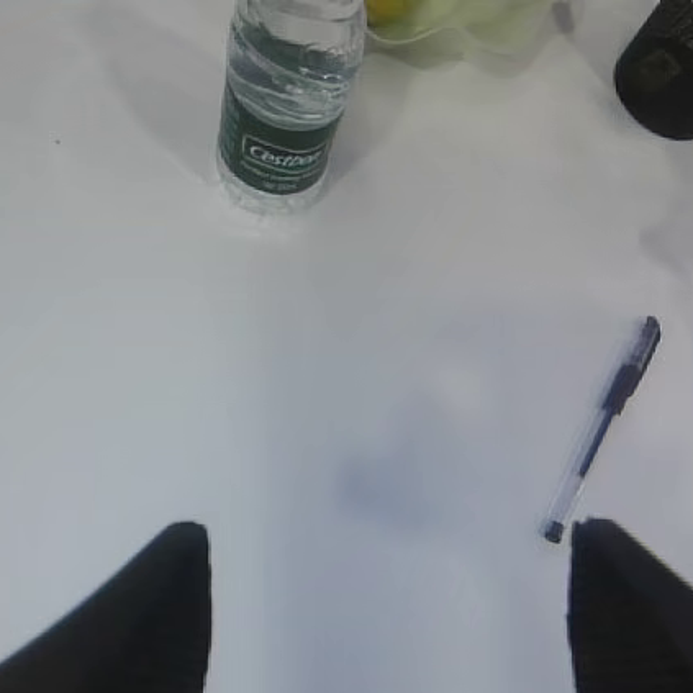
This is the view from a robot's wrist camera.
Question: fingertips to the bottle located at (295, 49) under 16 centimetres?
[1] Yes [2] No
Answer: 2

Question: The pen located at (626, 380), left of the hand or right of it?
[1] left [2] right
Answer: 2

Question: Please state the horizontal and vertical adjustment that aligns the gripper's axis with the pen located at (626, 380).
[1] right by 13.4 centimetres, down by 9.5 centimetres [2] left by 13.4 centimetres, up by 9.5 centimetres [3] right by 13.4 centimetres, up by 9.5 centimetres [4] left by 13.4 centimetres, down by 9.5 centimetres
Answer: 1

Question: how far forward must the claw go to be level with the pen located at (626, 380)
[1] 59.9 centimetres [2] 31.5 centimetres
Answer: 2

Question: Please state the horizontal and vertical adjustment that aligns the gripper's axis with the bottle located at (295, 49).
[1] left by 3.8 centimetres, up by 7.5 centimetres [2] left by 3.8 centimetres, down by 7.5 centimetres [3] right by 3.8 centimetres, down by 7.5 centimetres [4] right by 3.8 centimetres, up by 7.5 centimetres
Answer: 1

